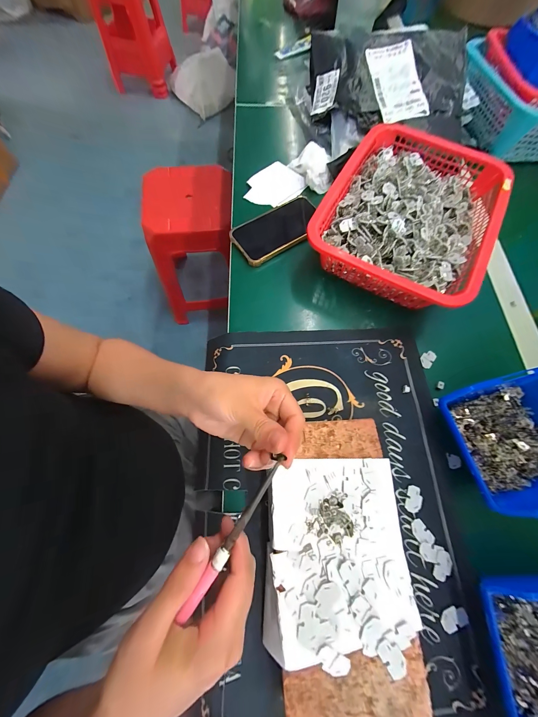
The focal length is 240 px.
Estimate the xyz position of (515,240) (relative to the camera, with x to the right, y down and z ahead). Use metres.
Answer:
(0.633, -0.303, 0.620)

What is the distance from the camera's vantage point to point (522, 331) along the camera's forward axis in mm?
360

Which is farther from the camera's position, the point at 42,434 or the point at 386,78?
the point at 386,78

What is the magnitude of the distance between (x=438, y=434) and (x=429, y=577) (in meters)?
0.144

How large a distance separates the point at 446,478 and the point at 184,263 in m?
1.345

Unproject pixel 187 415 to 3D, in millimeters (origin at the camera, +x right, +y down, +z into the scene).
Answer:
(-76, 53, 227)

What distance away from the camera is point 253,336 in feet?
1.078

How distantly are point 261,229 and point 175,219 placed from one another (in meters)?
0.497

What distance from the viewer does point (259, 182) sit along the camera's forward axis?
0.432m

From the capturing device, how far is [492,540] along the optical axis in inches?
10.28

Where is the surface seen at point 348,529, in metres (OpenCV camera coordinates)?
(0.069, 0.151, 0.212)

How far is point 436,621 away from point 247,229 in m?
0.523

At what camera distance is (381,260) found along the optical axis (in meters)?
0.315

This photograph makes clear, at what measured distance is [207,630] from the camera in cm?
14.9

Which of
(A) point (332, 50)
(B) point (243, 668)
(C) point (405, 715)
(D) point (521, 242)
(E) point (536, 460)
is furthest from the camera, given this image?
(D) point (521, 242)

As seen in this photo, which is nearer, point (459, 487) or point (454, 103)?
point (459, 487)

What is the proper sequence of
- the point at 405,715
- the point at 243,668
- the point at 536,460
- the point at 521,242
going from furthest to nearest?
the point at 521,242 > the point at 536,460 > the point at 243,668 > the point at 405,715

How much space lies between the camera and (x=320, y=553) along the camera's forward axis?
0.683ft

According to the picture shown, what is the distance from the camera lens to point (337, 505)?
0.219 meters

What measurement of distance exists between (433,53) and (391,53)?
7.3 cm

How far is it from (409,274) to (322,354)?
5.76 inches

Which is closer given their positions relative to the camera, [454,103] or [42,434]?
[42,434]

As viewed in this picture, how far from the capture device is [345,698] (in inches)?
7.13
